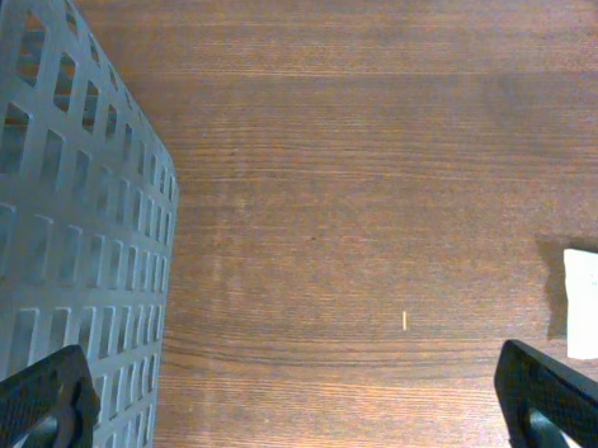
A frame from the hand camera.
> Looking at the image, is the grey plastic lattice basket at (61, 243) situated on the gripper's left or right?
Left
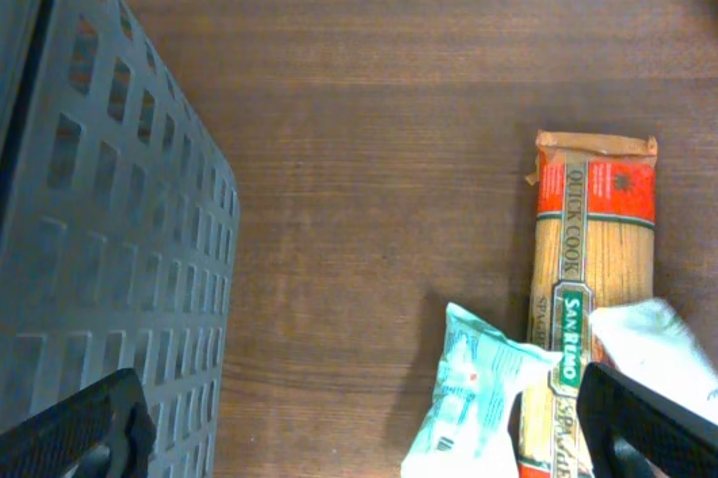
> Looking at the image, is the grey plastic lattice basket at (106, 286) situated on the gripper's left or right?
Left
